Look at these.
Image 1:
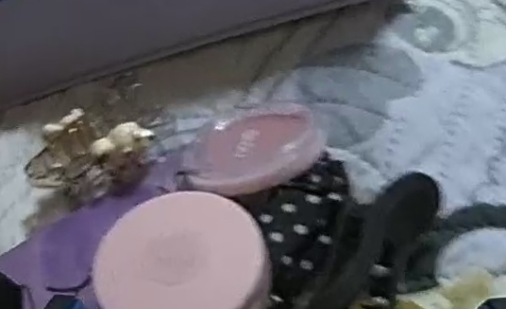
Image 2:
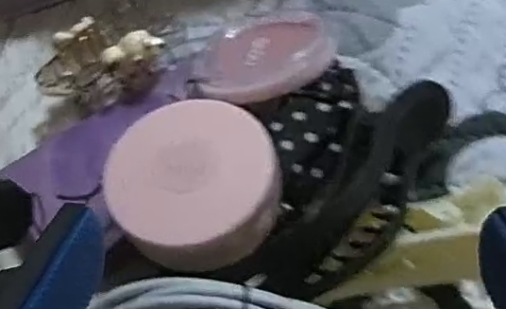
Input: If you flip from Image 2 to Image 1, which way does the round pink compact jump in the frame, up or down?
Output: down
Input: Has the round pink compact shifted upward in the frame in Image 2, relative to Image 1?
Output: yes
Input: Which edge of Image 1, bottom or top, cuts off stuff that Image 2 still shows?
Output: bottom
